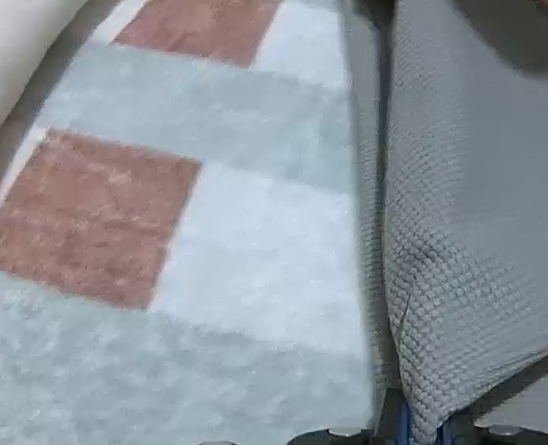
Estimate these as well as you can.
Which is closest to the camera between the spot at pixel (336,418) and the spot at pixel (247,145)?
spot at pixel (336,418)
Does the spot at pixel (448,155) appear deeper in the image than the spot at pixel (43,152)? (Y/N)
N
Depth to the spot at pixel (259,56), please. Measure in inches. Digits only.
11
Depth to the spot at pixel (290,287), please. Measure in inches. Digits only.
8
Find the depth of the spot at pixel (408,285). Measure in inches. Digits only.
6
